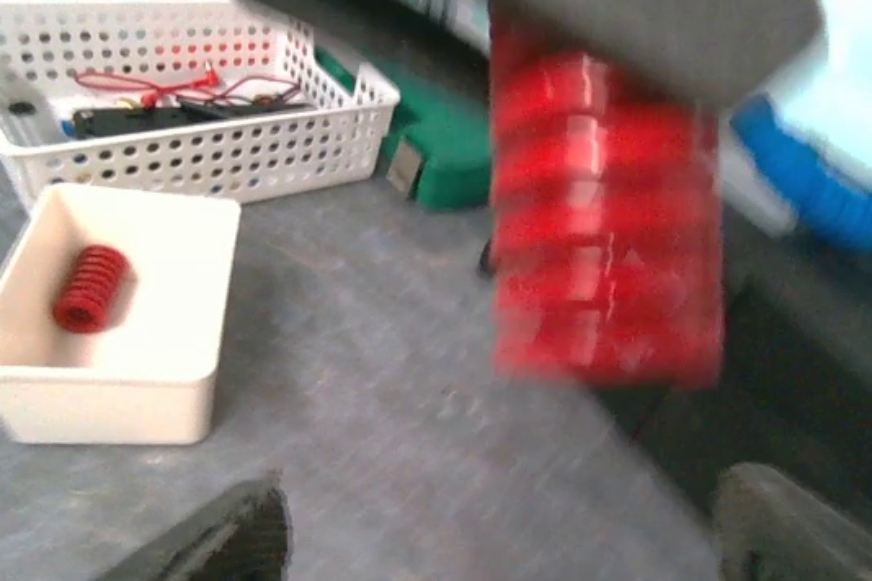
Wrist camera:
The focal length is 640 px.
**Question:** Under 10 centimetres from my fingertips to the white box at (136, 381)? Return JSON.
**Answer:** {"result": false}

